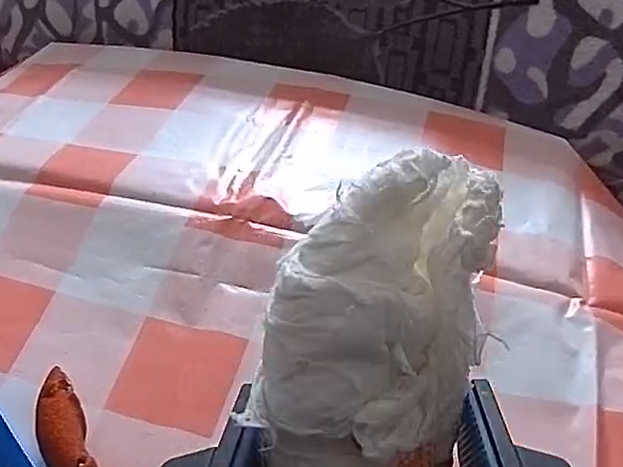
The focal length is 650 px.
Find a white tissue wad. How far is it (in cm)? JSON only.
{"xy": [369, 338], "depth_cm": 9.5}
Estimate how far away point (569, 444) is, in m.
0.276
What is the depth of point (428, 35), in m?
0.473
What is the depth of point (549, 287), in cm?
34.1
